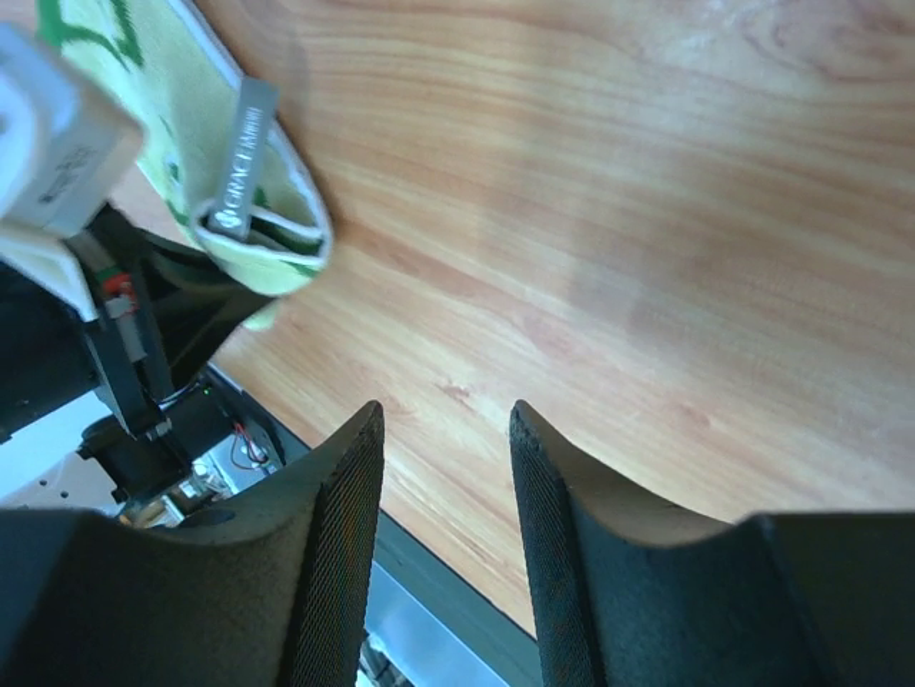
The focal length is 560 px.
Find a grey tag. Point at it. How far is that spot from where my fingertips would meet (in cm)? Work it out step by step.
Where the fingertips would meet: pixel (447, 417), depth ≈ 14.9 cm
Grey tag: pixel (230, 218), depth ≈ 21.7 cm
Ahead = object depth - fingertip depth = 21.7 - 14.9 = 6.8 cm
Right of the fingertips ≈ -8.5 cm
Down from the fingertips ≈ -6.8 cm
Straight-line distance = √(ahead² + right² + down²) = √(6.8² + (-8.5)² + (-6.8)²) = 12.8 cm
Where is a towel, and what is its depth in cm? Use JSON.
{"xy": [153, 53], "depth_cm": 23.7}
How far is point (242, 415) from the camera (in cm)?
55.5
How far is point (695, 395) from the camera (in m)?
0.150
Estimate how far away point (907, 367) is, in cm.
10.8
